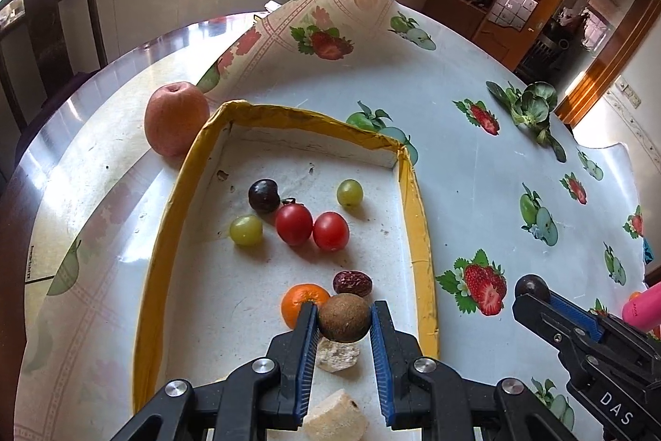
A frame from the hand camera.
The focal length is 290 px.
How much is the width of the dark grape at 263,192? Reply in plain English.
0.024 meters, roughly.

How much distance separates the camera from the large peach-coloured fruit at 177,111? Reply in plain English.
Depth: 0.205 meters.

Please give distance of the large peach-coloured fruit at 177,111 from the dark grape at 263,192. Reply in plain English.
About 0.110 meters apart.

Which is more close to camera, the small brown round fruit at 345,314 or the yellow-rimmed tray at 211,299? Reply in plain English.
The small brown round fruit is closer to the camera.

